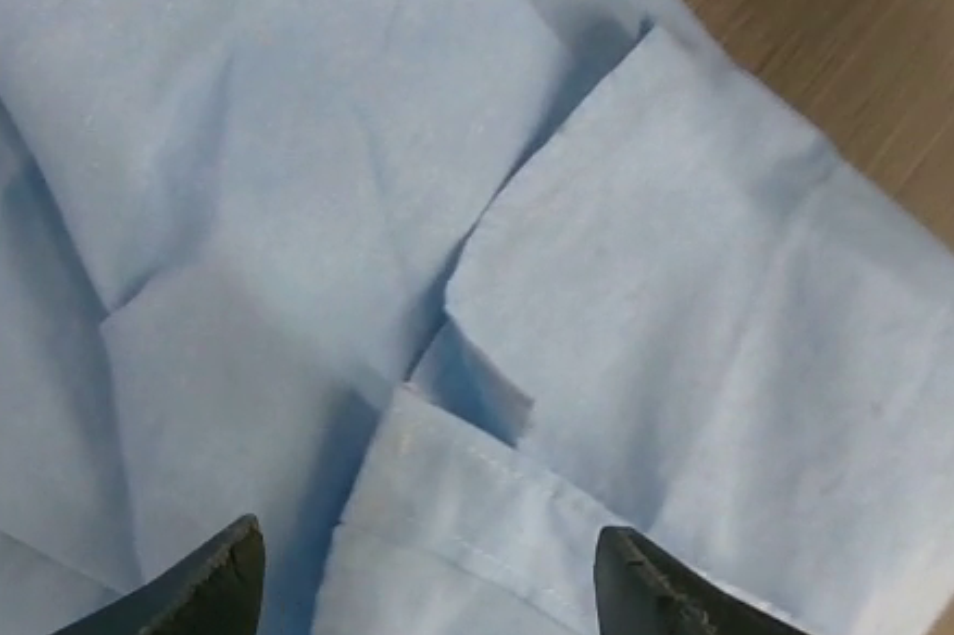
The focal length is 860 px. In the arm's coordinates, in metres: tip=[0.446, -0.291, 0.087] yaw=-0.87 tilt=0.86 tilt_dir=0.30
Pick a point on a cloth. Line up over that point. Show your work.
Cloth: pixel (118, 255)
Going straight down, the gripper lands at: (354, 495)
Error right in the picture ≈ -0.048 m
Error up in the picture ≈ 0.050 m
Picture right, in the arm's axes = (cos(yaw), sin(yaw)) = (cos(-0.87), sin(-0.87)) = (0.645, -0.764)
Picture up, in the arm's axes = (-sin(yaw), cos(yaw)) = (0.764, 0.645)
Move = error right * picture right + error up * picture up = -0.048 * (0.645, -0.764) + 0.050 * (0.764, 0.645) = (0.007, 0.069) m
Goal = tip + move = (0.446, -0.291) + (0.007, 0.069) = (0.453, -0.222) m
Distance to move = sqrt(0.007^2 + 0.069^2) = 0.069 m
Lined up before moving (within 0.02 m)? 0.069 >= 0.02, so no
